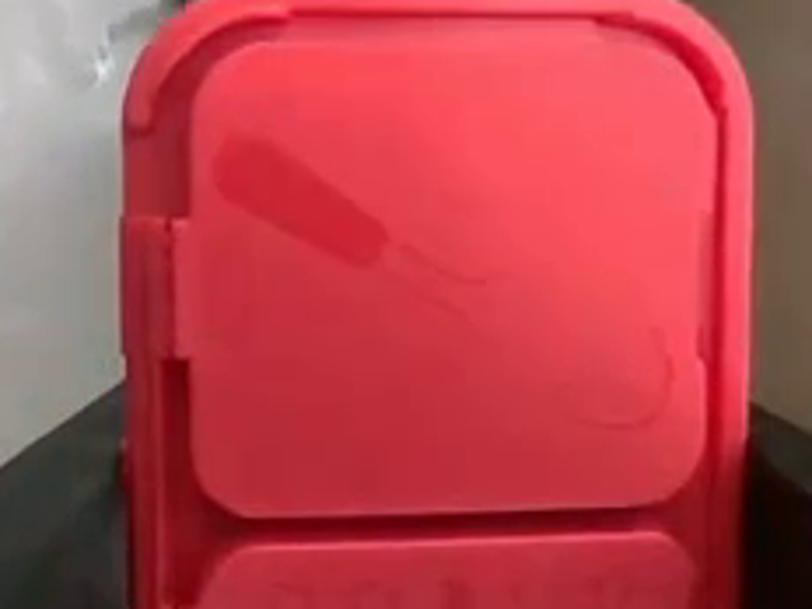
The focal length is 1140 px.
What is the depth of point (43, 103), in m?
0.17
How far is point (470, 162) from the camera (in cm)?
8.6
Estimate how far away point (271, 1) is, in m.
0.09
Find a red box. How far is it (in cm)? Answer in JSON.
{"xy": [432, 232], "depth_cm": 8.6}
